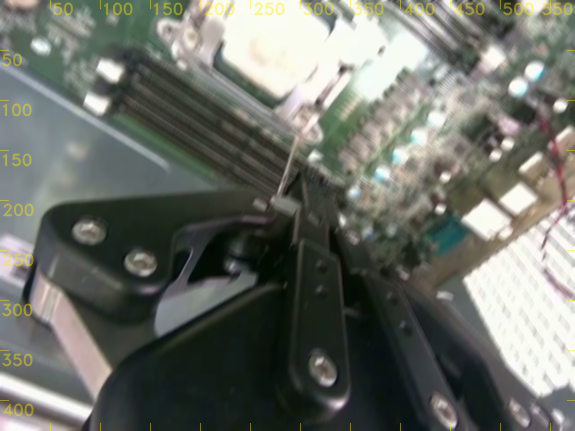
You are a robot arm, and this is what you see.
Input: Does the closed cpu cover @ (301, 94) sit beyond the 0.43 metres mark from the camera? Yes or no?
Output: no
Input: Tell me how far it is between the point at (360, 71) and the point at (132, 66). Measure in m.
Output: 0.118 metres
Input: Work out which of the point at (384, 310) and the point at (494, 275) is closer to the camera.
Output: the point at (384, 310)
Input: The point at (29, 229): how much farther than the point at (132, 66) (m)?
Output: 0.077 metres
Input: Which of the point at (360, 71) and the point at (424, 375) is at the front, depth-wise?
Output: the point at (424, 375)
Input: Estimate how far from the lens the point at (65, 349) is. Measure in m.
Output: 0.071 metres
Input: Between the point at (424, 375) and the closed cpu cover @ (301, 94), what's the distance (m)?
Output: 0.152 metres
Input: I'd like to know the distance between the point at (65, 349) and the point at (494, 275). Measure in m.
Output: 0.201 metres
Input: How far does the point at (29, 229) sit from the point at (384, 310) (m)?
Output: 0.273 metres
